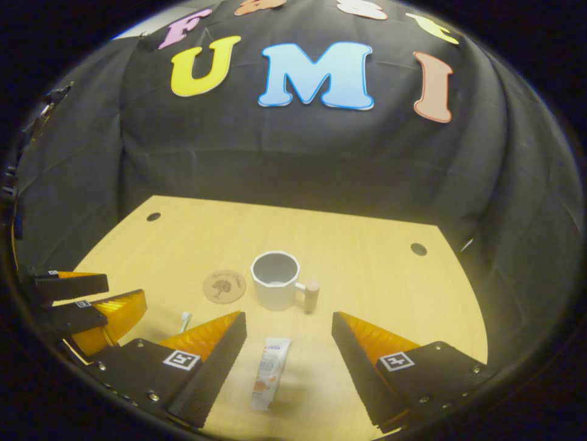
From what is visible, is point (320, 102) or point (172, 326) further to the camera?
point (320, 102)

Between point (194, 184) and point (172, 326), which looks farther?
point (194, 184)

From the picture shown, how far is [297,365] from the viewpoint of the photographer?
0.23 metres

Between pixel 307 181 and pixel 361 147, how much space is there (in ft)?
0.74

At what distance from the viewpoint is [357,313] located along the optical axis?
31.5cm

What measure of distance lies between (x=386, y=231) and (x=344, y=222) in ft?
0.45

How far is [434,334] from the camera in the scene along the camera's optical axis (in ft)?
0.81

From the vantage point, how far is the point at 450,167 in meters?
0.50

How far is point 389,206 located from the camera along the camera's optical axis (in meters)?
0.65

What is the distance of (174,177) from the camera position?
78.8 centimetres

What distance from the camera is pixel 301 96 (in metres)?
0.50

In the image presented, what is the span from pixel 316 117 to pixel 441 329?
0.71 meters

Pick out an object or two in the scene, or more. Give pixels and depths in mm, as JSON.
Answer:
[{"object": "white toothpaste tube", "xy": [270, 372], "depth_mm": 213}, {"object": "coaster", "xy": [224, 286], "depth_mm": 366}, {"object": "cup", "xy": [276, 280], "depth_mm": 372}]

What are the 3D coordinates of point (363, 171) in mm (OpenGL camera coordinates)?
(228, 183, -594)

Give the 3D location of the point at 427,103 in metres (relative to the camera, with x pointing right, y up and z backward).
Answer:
(0.422, 0.422, -0.401)

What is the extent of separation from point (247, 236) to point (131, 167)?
0.97 meters

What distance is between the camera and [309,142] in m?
0.58
